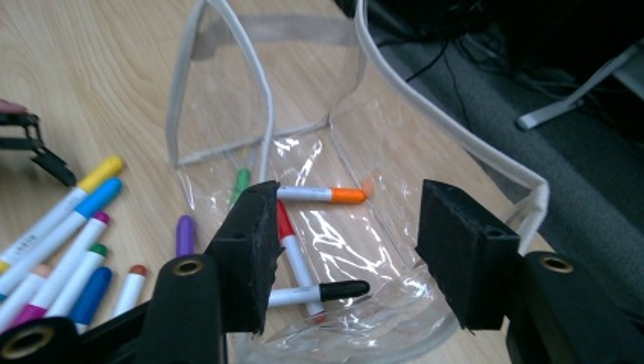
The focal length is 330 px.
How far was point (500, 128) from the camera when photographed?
1.518 metres

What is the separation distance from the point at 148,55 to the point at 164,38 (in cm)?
4.0

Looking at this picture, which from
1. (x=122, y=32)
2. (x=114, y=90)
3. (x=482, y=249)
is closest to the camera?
(x=482, y=249)

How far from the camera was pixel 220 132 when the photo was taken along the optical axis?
0.400 metres

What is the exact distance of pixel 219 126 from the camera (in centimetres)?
40.4

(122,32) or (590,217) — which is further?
(590,217)

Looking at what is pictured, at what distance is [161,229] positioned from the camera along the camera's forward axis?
328 millimetres

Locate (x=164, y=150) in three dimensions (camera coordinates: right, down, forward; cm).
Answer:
(-17.7, -3.5, 37.2)

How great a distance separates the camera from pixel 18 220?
304mm

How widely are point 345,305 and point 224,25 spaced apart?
270mm

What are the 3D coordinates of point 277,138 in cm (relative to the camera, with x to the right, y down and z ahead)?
(-5.5, -5.4, 41.3)

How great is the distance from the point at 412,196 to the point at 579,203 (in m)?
1.377

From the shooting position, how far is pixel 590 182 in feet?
4.804

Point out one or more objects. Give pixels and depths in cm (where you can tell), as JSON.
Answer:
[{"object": "clear plastic pouch", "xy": [220, 97]}, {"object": "orange marker", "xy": [322, 196], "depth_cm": 37.3}, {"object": "purple marker", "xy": [184, 234], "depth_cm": 31.5}]

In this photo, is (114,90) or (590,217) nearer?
(114,90)

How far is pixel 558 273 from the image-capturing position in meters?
0.063

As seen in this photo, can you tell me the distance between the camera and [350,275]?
13.69 inches

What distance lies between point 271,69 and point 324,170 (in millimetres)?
179
